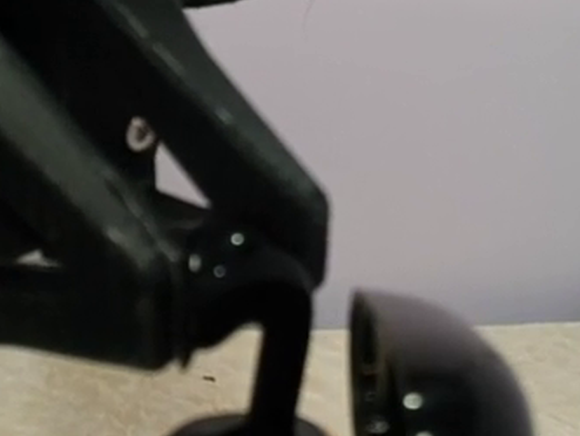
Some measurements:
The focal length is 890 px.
| depth at point column 350, row 84 | 82.6 centimeters |
| closer to viewer point column 575, row 293 vs point column 23, row 157 | point column 23, row 157 |
| point column 23, row 157 to point column 542, row 117 straight line | 85.7 centimeters |
